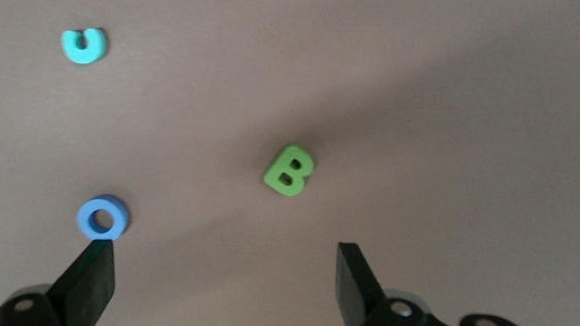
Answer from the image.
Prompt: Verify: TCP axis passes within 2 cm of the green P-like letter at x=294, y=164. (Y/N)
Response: N

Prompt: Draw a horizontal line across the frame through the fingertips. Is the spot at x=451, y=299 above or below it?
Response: below

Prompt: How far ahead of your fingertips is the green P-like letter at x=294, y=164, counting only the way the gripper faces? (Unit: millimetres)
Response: 103

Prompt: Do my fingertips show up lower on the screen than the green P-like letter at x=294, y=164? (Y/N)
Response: Y

